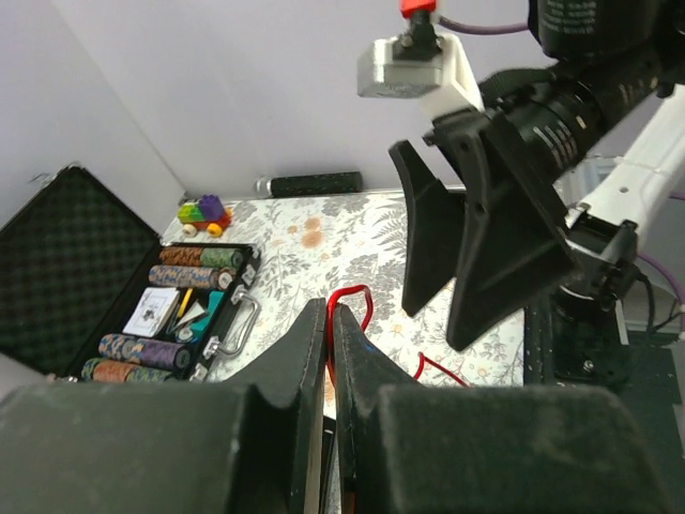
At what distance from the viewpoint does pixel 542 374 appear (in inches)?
18.82

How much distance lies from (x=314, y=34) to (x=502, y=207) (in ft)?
1.709

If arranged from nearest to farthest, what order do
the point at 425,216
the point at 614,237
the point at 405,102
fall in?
1. the point at 425,216
2. the point at 614,237
3. the point at 405,102

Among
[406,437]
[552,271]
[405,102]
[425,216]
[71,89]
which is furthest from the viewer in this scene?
[71,89]

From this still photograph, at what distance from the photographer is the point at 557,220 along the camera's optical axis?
0.221m

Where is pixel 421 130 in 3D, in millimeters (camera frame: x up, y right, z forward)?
(219, 146, 702)

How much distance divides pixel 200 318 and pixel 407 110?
1.538 ft

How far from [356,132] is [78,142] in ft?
1.620

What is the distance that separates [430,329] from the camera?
0.558 meters

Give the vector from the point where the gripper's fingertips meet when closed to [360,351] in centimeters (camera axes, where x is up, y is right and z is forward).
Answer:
(-0.3, 0.7, -5.3)

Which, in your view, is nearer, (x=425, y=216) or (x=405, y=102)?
(x=425, y=216)

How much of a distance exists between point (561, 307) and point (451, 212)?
0.952 feet

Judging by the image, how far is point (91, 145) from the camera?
0.759 meters

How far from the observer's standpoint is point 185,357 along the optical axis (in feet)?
2.013

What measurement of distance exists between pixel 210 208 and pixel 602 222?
2.095 feet

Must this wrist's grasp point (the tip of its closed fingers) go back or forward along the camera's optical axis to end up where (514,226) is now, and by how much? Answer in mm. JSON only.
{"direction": "forward", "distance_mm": 68}

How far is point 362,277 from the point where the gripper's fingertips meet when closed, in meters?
0.502

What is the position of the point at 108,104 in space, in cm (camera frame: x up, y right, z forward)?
(29.6, -42.7, 78.7)

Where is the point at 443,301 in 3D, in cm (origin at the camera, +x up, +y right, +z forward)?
(-5.6, 15.1, 58.0)

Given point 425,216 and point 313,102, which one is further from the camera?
point 313,102

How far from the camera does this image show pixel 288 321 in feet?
2.092

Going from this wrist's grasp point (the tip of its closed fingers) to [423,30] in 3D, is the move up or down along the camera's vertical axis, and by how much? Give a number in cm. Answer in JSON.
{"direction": "up", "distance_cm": 13.4}

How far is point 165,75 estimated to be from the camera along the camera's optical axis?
29.13 inches

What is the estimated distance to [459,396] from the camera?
0.110ft

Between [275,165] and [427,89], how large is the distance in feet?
2.114

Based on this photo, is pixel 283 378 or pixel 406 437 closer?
pixel 406 437

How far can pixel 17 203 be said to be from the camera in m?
0.648
